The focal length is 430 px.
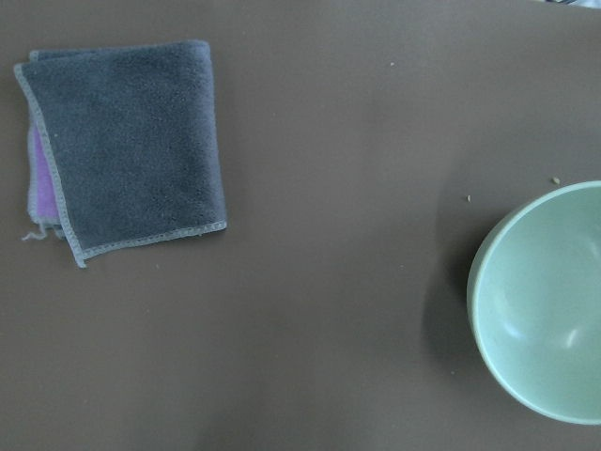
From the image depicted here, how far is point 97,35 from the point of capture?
28.6 cm

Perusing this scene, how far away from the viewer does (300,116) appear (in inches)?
11.37

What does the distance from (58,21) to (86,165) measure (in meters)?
0.098

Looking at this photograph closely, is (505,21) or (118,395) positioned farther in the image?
(118,395)

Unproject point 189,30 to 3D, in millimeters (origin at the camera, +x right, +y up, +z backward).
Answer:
(-73, 126, -282)

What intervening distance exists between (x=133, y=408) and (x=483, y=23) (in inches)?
13.91

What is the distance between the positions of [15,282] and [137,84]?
0.537ft

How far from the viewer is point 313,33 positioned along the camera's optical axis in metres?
0.284

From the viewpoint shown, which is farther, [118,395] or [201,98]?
[118,395]

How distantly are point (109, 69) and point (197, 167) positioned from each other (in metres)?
0.085

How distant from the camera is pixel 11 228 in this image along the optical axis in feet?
0.987

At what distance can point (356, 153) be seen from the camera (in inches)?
11.40

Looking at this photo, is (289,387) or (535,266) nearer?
(535,266)

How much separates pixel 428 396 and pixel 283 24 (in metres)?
0.270

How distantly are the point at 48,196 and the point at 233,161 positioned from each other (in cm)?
12.7

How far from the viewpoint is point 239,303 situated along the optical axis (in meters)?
0.300

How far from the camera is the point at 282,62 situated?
28.6 cm

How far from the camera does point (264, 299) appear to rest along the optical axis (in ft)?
0.981

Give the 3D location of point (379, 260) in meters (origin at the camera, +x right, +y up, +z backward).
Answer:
(0.053, -0.025, -0.294)

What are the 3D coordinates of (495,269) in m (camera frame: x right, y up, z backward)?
(0.125, -0.029, -0.281)

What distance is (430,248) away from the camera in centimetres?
29.2
